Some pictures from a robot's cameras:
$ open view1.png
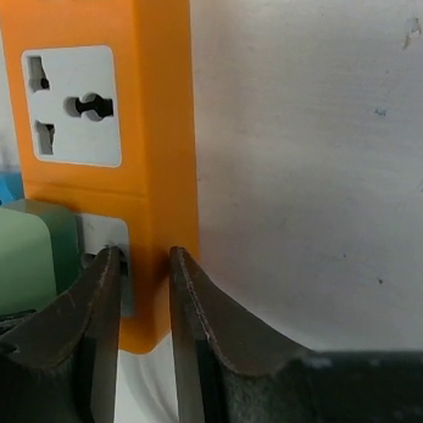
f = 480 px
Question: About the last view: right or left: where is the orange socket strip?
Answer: Left.

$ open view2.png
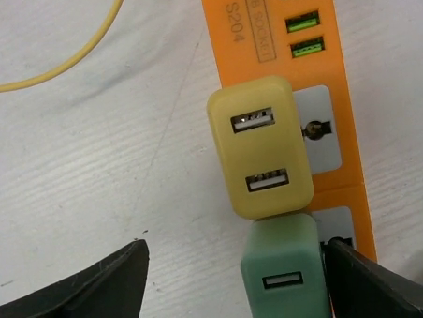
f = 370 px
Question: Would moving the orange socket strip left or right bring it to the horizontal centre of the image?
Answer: Left.

